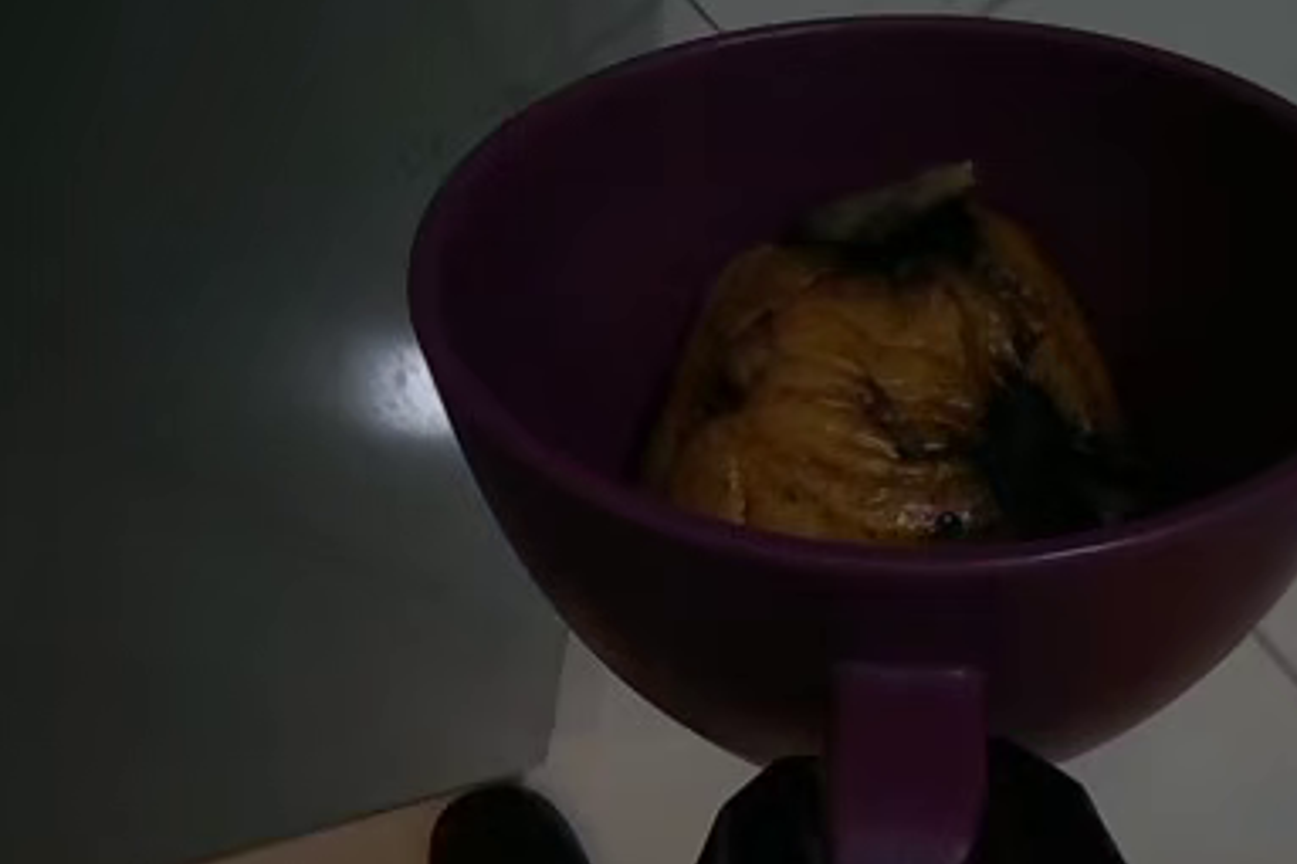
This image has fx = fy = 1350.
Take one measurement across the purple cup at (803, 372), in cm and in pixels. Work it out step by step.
True span ≈ 8.8 cm
Endpoints: (492, 139), (1204, 673)
Span in pixels = √((1204 − 492)² + (673 − 139)²) = 890 px
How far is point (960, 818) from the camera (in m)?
0.093
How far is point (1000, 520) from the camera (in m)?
0.141
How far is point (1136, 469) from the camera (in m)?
0.151
